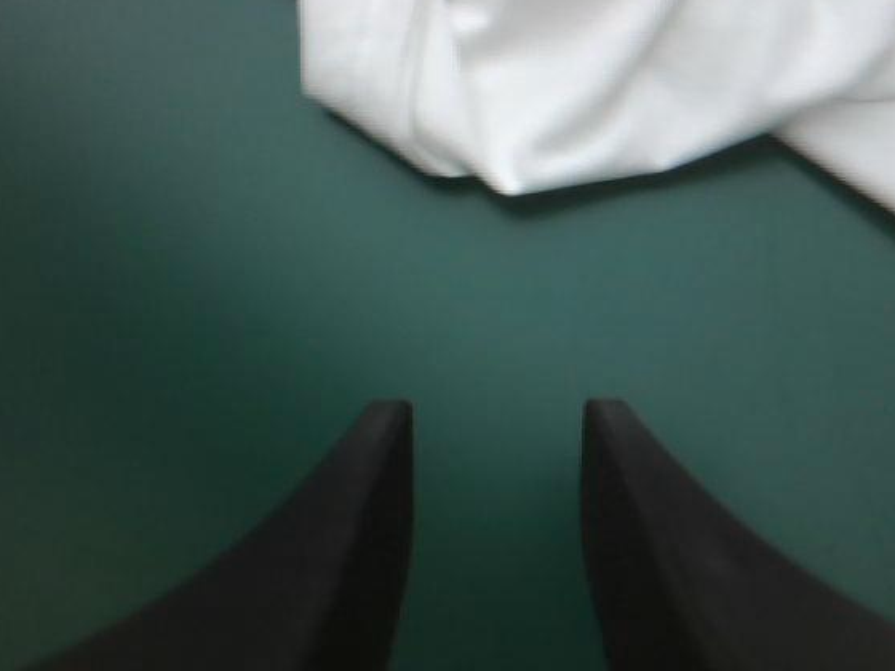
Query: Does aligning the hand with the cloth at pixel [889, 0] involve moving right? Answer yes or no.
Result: yes
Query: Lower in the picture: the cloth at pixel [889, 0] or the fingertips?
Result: In the picture, the fingertips appear lower than the cloth at pixel [889, 0].
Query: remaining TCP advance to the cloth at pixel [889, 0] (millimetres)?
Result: It's 165 mm.
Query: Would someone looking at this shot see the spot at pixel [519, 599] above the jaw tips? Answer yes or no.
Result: No.
